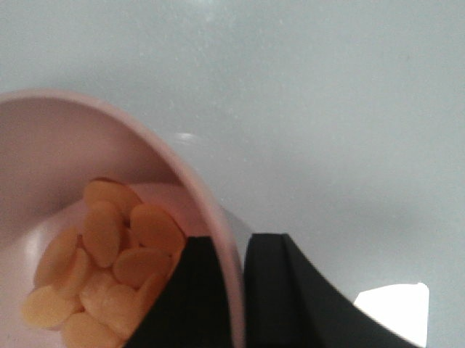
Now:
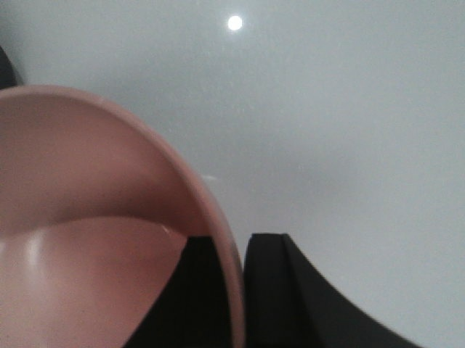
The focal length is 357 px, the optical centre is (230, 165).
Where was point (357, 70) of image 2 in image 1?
out of view
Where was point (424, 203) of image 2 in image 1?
[390, 113]
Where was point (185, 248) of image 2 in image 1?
on the gripper
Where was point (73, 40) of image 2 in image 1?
out of view
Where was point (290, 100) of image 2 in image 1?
[178, 27]
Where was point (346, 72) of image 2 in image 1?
out of view
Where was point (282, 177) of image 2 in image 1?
[193, 135]
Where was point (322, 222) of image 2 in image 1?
[260, 179]
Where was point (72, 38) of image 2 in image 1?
out of view
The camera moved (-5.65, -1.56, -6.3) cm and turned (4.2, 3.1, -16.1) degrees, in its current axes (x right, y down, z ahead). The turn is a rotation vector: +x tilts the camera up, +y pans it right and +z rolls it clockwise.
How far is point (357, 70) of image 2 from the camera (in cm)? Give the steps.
Same point in image 1: out of view, so can't triangulate
Depth ≈ 23.6 cm
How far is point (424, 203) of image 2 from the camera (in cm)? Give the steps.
Same point in image 1: (390, 113)
Lens distortion: small
With the camera's turn undone = (390, 113) rotated by (-4.2, -3.1, 16.1) degrees = (371, 182)
Shift in x = 371 - 424 = -53 px
Pixels from centre = 371 - 230 = 141 px
Depth = (focal length * move right - pixels from centre * move ahead) / shift = (357 * (-5.65) - 141 * (-6.3)) / (-53) = (-2017.05 - (-888.3)) / (-53) = -1128.75 / (-53) = 21.3 cm
